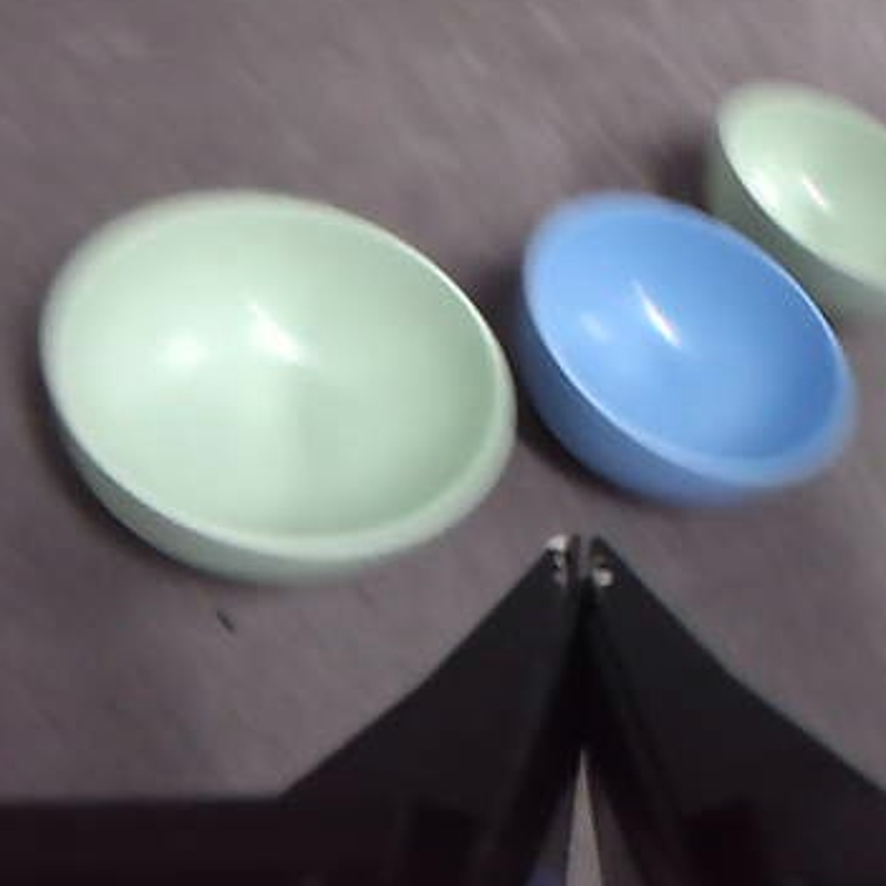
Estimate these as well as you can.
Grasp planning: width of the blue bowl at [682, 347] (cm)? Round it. Just about 14 centimetres.
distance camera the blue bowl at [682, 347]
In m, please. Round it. Looks like 0.50 metres.
